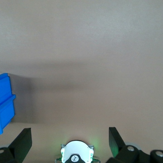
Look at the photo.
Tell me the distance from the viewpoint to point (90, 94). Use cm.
It's 65.5 cm away.
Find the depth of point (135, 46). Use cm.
57.2 cm.
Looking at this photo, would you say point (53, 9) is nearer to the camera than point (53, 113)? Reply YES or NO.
YES
